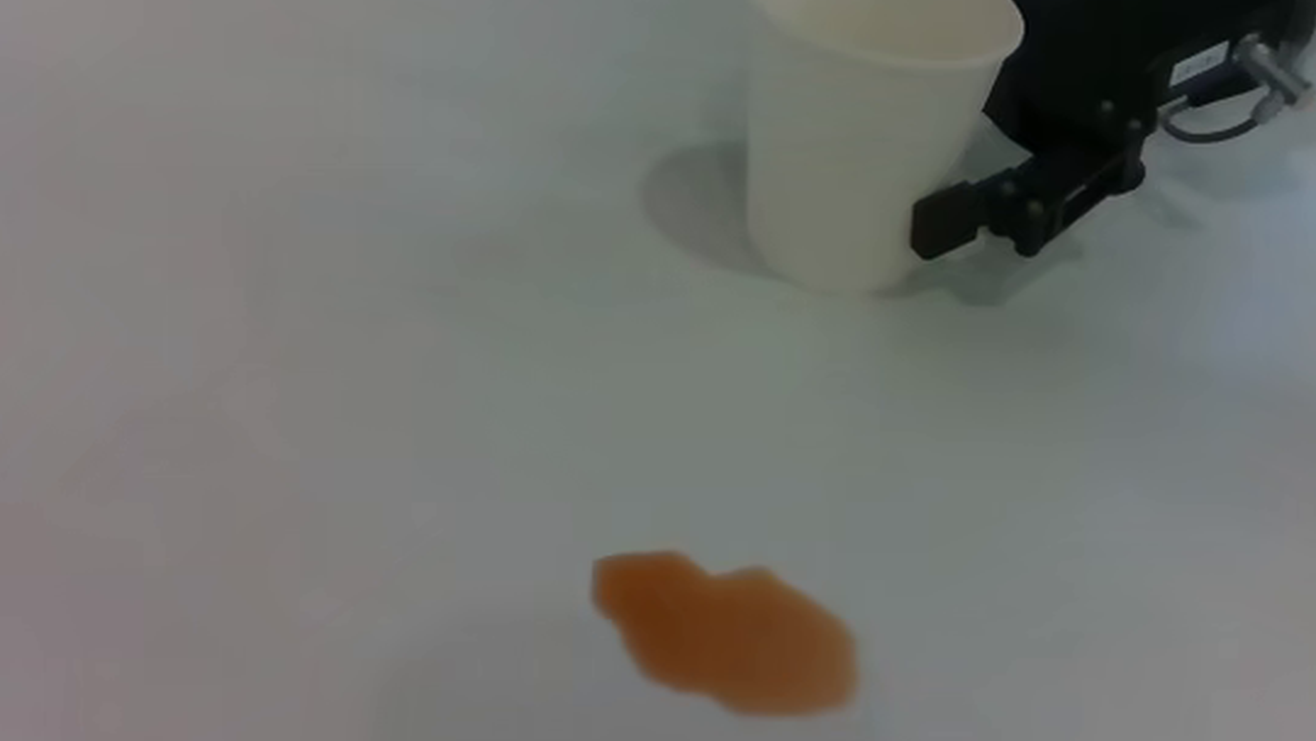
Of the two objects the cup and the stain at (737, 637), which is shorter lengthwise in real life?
stain
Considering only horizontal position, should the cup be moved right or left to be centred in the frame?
left
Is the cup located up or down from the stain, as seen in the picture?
up
